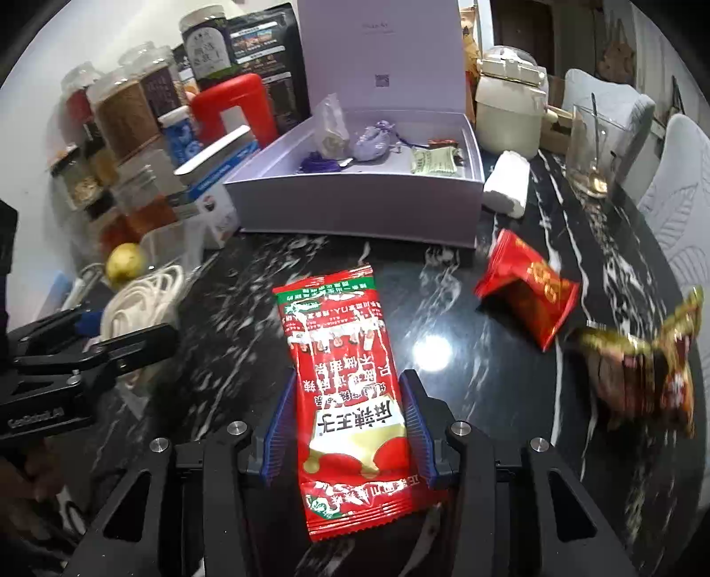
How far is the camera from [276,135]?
0.31 m

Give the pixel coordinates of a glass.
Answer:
(590, 151)

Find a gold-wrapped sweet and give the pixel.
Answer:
[639,369]

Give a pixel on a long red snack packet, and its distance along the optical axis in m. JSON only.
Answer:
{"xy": [346, 391], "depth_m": 0.109}

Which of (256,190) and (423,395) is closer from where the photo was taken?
(423,395)

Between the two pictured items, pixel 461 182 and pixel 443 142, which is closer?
pixel 461 182

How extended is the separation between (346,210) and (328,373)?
138 mm

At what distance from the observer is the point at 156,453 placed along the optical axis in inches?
2.24

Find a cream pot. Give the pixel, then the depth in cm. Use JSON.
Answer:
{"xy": [510, 111], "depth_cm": 22.9}

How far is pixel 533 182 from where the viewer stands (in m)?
0.26

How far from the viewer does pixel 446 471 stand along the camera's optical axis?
0.202ft

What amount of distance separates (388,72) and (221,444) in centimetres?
41.0

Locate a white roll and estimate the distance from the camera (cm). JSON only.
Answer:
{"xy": [508, 184], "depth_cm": 21.5}

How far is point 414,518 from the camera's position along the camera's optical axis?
3.82 inches

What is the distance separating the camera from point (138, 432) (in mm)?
138

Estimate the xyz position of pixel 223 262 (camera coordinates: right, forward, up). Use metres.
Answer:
(-0.117, 0.235, 0.038)

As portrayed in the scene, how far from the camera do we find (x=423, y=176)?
6.50 inches

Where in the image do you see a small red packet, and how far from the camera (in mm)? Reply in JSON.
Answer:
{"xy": [528, 289], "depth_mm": 133}

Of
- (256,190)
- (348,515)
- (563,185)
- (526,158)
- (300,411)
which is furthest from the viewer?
(526,158)

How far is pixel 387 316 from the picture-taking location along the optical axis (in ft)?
0.56

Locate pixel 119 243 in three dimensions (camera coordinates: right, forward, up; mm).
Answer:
(-273, 234, 71)

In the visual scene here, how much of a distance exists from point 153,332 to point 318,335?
0.280 ft

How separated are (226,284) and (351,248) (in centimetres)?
10.9
